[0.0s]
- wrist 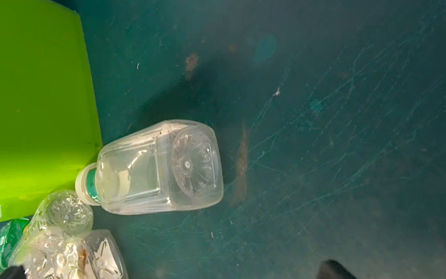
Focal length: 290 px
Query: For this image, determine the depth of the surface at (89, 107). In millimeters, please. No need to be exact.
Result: 319 mm
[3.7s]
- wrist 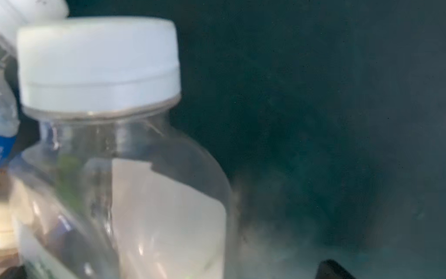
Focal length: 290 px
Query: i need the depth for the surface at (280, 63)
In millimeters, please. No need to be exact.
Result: 100 mm
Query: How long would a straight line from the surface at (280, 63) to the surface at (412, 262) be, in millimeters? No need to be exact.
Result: 79 mm
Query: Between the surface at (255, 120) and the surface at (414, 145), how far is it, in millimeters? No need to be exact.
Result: 48 mm
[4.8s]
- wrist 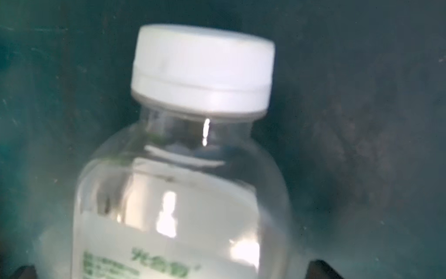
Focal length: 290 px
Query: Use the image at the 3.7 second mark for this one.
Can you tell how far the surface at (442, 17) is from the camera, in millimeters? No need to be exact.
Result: 95 mm
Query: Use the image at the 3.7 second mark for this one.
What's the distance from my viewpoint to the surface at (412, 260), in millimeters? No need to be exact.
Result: 119 mm
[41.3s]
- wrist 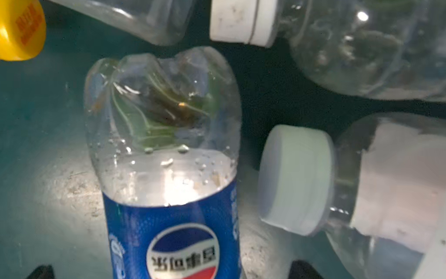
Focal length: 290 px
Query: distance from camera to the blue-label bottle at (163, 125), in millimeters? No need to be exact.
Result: 93 mm
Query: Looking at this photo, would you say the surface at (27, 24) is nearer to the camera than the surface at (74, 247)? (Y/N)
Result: Y
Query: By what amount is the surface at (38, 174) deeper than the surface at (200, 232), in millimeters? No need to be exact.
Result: 54 mm
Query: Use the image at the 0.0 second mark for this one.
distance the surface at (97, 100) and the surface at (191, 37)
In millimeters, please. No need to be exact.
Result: 150 mm
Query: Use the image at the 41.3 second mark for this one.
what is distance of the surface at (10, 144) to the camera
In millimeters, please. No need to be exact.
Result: 149 mm
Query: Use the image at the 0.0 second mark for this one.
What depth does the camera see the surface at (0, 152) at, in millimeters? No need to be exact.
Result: 222 mm
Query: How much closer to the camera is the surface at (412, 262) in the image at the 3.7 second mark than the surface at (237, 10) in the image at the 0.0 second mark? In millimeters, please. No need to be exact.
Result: 112 mm
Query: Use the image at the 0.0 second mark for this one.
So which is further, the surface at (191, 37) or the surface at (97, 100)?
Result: The surface at (97, 100)
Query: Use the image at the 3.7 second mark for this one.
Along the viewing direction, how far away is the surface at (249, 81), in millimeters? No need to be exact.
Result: 102 mm
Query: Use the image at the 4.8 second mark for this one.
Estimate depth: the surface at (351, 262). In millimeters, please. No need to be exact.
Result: 132 mm
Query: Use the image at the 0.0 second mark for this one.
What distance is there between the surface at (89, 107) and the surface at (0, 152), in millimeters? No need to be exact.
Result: 114 mm
